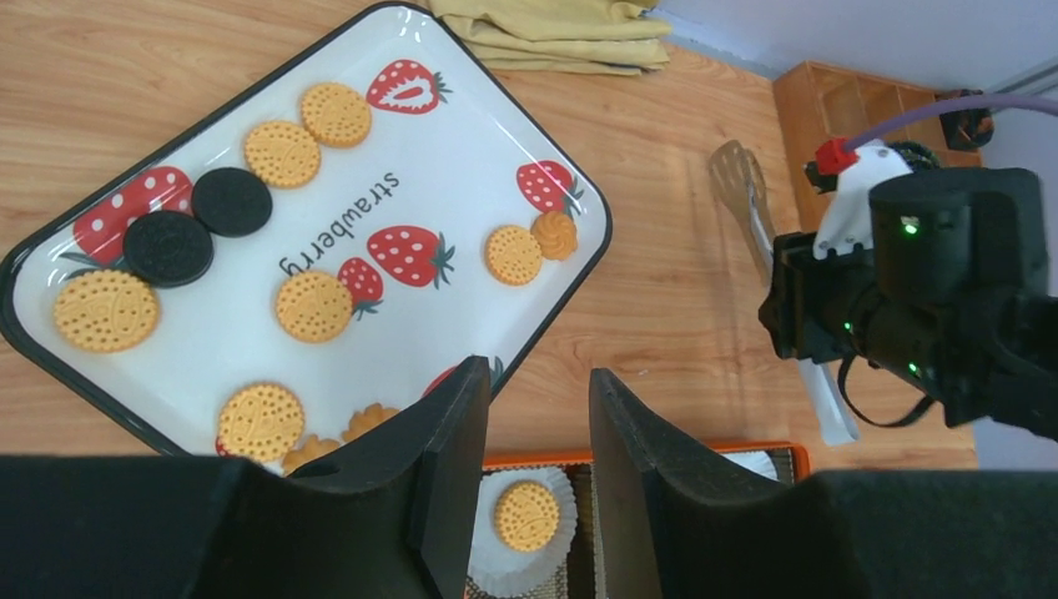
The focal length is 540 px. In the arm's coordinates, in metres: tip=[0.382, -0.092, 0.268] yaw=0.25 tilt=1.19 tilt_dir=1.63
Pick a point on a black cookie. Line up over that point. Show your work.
Black cookie: at (230, 194)
Where the gripper would land: (378, 419)
Offset right in the picture ≈ -0.111 m
Offset up in the picture ≈ 0.136 m
Picture right, in the arm's axes = (cos(yaw), sin(yaw)) = (cos(0.25), sin(0.25)) = (0.969, 0.247)
Picture up, in the arm's axes = (-sin(yaw), cos(yaw)) = (-0.247, 0.969)
Move = offset right × picture right + offset up × picture up = -0.111 × (0.969, 0.247) + 0.136 × (-0.247, 0.969) = (-0.141, 0.104) m
Target = tip + move = (0.382, -0.092) + (-0.141, 0.104) = (0.241, 0.012) m
Length of the move = √((-0.141)² + 0.104²) = 0.175 m
Lined up to begin with (within 0.02 m)? 0.175 ≥ 0.02, so no
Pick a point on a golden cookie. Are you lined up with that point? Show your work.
Golden cookie: at (104, 311)
Where the gripper would land: (378, 419)
Offset right in the picture ≈ -0.162 m
Offset up in the picture ≈ 0.051 m
Picture right, in the arm's axes = (cos(yaw), sin(yaw)) = (cos(0.25), sin(0.25)) = (0.969, 0.247)
Picture up, in the arm's axes = (-sin(yaw), cos(yaw)) = (-0.247, 0.969)
Move = offset right × picture right + offset up × picture up = -0.162 × (0.969, 0.247) + 0.051 × (-0.247, 0.969) = (-0.170, 0.009) m
Target = tip + move = (0.382, -0.092) + (-0.170, 0.009) = (0.212, -0.083) m
Length of the move = √((-0.170)² + 0.009²) = 0.170 m
Lined up (within 0.02 m)? 0.170 ≥ 0.02, so no
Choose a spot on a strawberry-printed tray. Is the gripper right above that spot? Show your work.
Strawberry-printed tray: at (457, 171)
Where the gripper would land: (378, 419)
Offset right in the picture ≈ 0.041 m
Offset up in the picture ≈ 0.195 m
Picture right, in the arm's axes = (cos(yaw), sin(yaw)) = (cos(0.25), sin(0.25)) = (0.969, 0.247)
Picture up, in the arm's axes = (-sin(yaw), cos(yaw)) = (-0.247, 0.969)
Move = offset right × picture right + offset up × picture up = 0.041 × (0.969, 0.247) + 0.195 × (-0.247, 0.969) = (-0.008, 0.199) m
Target = tip + move = (0.382, -0.092) + (-0.008, 0.199) = (0.374, 0.107) m
Length of the move = √((-0.008)² + 0.199²) = 0.199 m
Lined up (within 0.02 m)? 0.199 ≥ 0.02, so no
